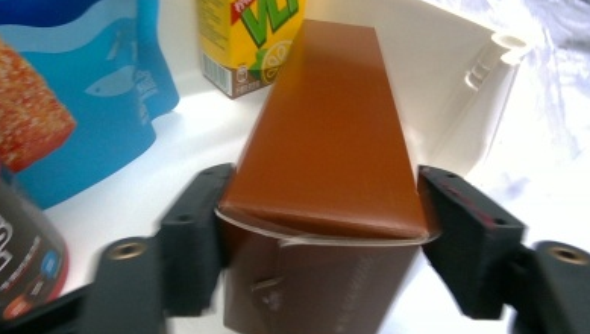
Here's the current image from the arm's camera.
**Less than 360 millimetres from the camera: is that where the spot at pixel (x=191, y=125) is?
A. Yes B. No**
A

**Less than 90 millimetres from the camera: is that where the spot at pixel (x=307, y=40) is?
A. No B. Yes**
A

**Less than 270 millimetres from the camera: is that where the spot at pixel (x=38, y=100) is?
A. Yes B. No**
A

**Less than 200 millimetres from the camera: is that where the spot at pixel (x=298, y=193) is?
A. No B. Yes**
B

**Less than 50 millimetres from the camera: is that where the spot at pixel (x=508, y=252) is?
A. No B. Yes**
A

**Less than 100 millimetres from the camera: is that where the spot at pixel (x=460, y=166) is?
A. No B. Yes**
A

